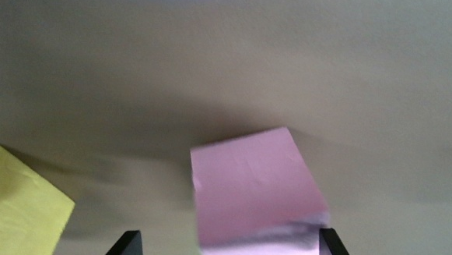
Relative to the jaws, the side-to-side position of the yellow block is 12.0 cm left.
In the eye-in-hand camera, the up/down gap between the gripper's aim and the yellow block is 0.5 cm up.
